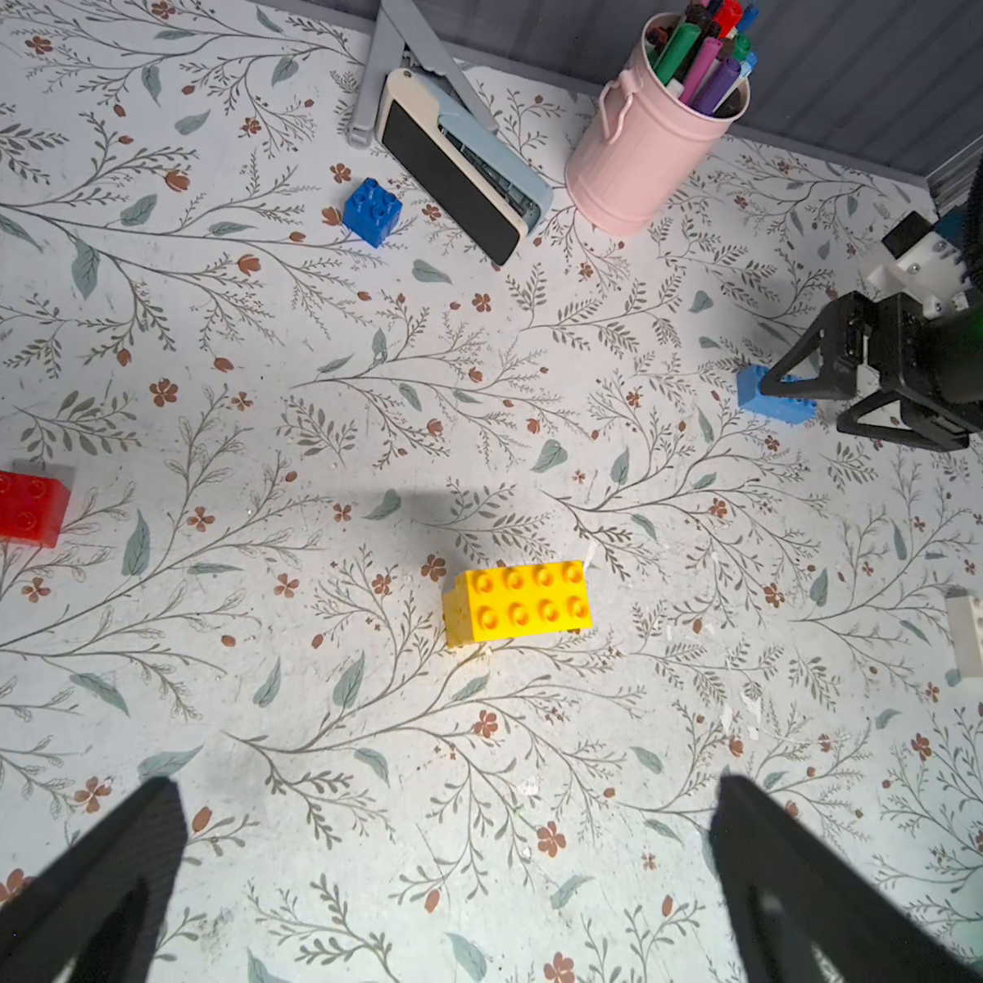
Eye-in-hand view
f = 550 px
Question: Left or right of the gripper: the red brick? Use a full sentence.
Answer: Relative to the gripper, the red brick is on the left.

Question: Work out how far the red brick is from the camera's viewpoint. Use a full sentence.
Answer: The camera sees the red brick at a depth of 283 millimetres.

